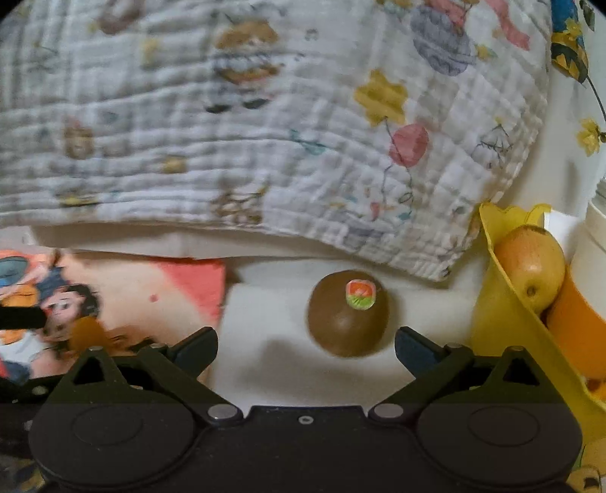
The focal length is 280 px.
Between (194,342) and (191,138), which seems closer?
(194,342)

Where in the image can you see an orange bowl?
(575, 314)

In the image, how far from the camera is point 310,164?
15.1cm

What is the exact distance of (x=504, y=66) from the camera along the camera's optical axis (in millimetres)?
99

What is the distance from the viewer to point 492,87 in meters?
0.110

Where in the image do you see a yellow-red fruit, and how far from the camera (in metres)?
(530,265), 0.129 metres

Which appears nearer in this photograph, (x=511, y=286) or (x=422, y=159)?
(x=511, y=286)

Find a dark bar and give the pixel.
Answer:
(22, 317)

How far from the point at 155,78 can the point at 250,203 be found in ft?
0.322

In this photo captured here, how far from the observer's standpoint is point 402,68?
4.49 inches

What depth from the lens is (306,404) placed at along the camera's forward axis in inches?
6.32

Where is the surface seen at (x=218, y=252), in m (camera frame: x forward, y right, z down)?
(0.206, -0.067, -0.007)

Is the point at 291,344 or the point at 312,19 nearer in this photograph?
the point at 312,19

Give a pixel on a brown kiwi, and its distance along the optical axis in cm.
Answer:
(348, 312), 17.0 cm

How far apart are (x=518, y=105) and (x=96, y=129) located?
259mm

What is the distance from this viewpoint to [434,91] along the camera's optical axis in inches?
4.69

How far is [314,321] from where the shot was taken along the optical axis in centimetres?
18.3

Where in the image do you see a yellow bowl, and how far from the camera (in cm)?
(492,322), 14.4 cm

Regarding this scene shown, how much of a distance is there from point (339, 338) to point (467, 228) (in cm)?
11.8

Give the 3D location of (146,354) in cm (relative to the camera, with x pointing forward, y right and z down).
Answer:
(7.9, -5.3, 3.1)

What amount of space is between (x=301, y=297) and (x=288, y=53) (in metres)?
0.175

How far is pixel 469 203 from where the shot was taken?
16.2 cm
